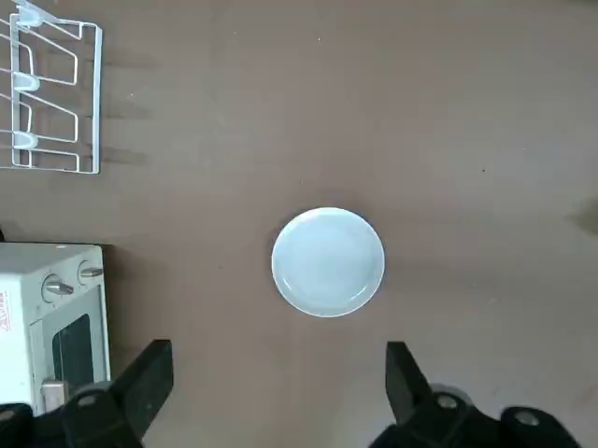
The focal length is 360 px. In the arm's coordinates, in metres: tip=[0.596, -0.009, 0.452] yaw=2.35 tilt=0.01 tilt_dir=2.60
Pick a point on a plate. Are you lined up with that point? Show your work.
Plate: at (327, 252)
Spot straight below the gripper: (297, 226)
Error right in the picture ≈ 0.048 m
Error up in the picture ≈ -0.044 m
Picture right, in the arm's axes = (cos(yaw), sin(yaw)) = (cos(2.35), sin(2.35)) = (-0.703, 0.711)
Picture up, in the arm's axes = (-sin(yaw), cos(yaw)) = (-0.711, -0.703)
Move = error right * picture right + error up * picture up = 0.048 * (-0.703, 0.711) + (-0.044) * (-0.711, -0.703) = (-0.002, 0.065) m
Goal = tip + move = (0.596, -0.009) + (-0.002, 0.065) = (0.594, 0.056) m
Length of the move = sqrt((-0.002)^2 + 0.065^2) = 0.065 m
Lined up (within 0.02 m)? 0.065 >= 0.02, so no
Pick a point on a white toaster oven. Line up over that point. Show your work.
White toaster oven: at (52, 296)
Spot straight below the gripper: (297, 226)
Error right in the picture ≈ -0.315 m
Error up in the picture ≈ -0.071 m
Picture right, in the arm's axes = (cos(yaw), sin(yaw)) = (cos(2.35), sin(2.35)) = (-0.703, 0.711)
Picture up, in the arm's axes = (-sin(yaw), cos(yaw)) = (-0.711, -0.703)
Move = error right * picture right + error up * picture up = -0.315 * (-0.703, 0.711) + (-0.071) * (-0.711, -0.703) = (0.272, -0.174) m
Goal = tip + move = (0.596, -0.009) + (0.272, -0.174) = (0.868, -0.183) m
Length of the move = sqrt(0.272^2 + (-0.174)^2) = 0.323 m
Lined up before the move (within 0.02 m)? 0.323 >= 0.02, so no
